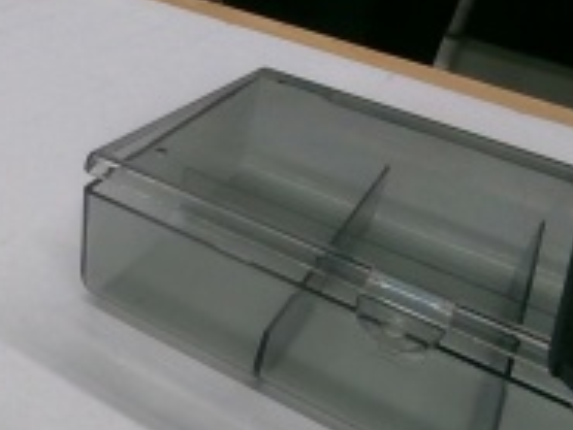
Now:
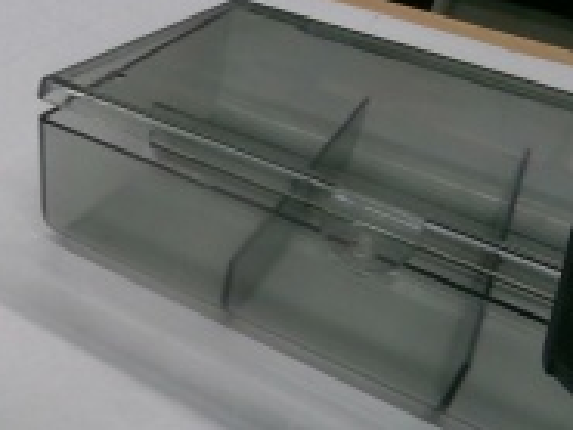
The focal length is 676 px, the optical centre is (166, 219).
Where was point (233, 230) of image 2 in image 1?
[265, 301]
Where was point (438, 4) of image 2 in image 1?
[443, 52]
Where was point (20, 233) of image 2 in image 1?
[56, 293]
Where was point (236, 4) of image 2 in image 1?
[262, 73]
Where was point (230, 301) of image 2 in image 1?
[262, 368]
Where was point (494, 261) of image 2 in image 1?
[514, 344]
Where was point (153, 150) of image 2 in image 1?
[187, 222]
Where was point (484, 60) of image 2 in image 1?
[495, 122]
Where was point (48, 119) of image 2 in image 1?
[91, 190]
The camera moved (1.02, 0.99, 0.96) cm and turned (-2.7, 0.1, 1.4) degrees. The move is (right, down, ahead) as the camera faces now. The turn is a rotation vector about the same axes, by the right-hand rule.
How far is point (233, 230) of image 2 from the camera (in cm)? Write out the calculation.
In image 1: (265, 301)
Lens distortion: small
With the camera's turn undone = (265, 301) rotated by (2.7, -0.1, -1.4) degrees = (265, 266)
Parallax in y = 266 - 230 = 36 px
Pixels from centre = 266 - 219 = 47 px
Depth = (focal length · move down - pixels from centre · move ahead) / parallax = (676 · 0.99 - 47 · 0.96) / 36 = (669.24 - 45.12) / 36 = 624.12 / 36 = 17.3 cm
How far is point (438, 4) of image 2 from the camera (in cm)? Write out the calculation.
In image 1: (443, 52)
Lens distortion: small
With the camera's turn undone = (443, 52) rotated by (2.7, -0.1, -1.4) degrees = (441, 11)
Parallax in y = 11 - 4 = 7 px, too small to triangulate
Estimated depth ≈ 153.9 cm
